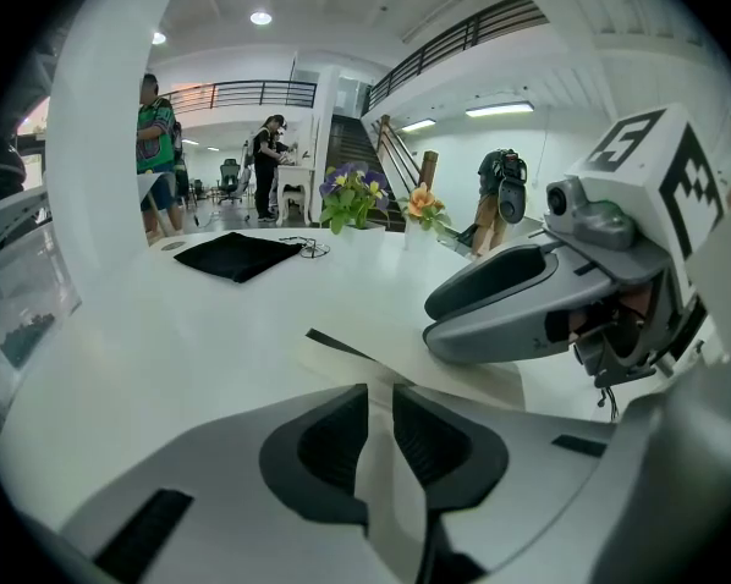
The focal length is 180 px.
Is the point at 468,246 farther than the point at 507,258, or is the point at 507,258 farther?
the point at 468,246

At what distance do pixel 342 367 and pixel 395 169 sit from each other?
12.278ft

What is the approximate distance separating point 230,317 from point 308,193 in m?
2.407

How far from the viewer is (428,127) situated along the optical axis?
3280mm

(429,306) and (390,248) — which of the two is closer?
(429,306)

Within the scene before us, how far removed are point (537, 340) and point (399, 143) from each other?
3.975 m

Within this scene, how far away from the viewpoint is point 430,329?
0.105 metres

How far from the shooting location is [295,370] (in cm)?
13.0

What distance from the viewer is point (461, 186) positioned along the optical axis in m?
2.870

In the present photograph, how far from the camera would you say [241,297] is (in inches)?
7.65

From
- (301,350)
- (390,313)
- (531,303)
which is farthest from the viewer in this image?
(390,313)

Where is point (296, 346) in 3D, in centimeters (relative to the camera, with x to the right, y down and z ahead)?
(-5.9, 4.6, 14.9)

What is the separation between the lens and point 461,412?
63mm

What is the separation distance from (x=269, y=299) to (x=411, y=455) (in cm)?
19.5

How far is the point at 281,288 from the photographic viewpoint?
22.0 centimetres

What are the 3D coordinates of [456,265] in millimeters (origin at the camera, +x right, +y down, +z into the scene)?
(203, -60, 385)

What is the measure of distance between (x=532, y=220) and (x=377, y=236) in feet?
8.197

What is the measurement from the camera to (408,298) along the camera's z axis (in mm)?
236

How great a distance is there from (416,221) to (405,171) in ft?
10.271

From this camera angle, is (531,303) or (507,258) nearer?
(531,303)

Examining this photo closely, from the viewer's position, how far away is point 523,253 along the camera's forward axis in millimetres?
98

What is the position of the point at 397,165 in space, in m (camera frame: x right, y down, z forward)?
(0.558, -2.297, 2.943)

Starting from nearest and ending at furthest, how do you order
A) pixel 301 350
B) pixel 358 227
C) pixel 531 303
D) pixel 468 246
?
pixel 531 303 → pixel 301 350 → pixel 358 227 → pixel 468 246
